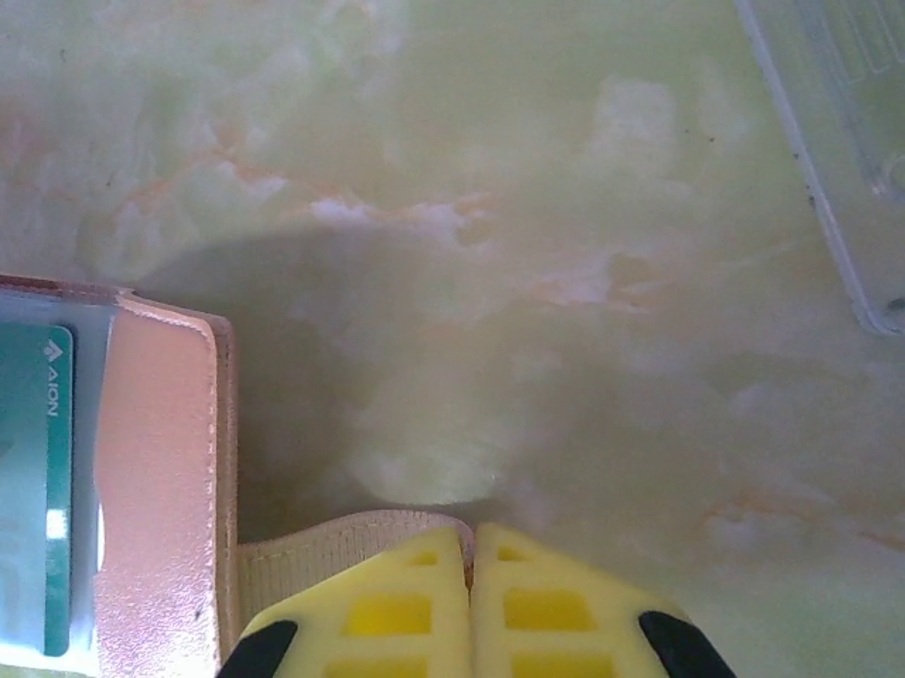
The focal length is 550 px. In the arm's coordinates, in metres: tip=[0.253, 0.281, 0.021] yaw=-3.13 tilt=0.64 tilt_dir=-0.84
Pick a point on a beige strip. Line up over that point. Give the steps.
Beige strip: at (333, 548)
Where the gripper would land: (487, 540)
Error right in the picture ~ -0.033 m
Error up in the picture ~ -0.005 m
Picture right, in the arm's axes = (cos(yaw), sin(yaw)) = (cos(-3.13), sin(-3.13)) = (-1.000, -0.012)
Picture up, in the arm's axes = (-sin(yaw), cos(yaw)) = (0.012, -1.000)
Move = error right * picture right + error up * picture up = -0.033 * (-1.000, -0.012) + (-0.005) * (0.012, -1.000) = (0.033, 0.005) m
Goal = tip + move = (0.253, 0.281) + (0.033, 0.005) = (0.286, 0.286) m
Length of the move = sqrt(0.033**2 + 0.005**2) = 0.033 m
Lined up to begin with (within 0.02 m)? 0.033 >= 0.02, so no
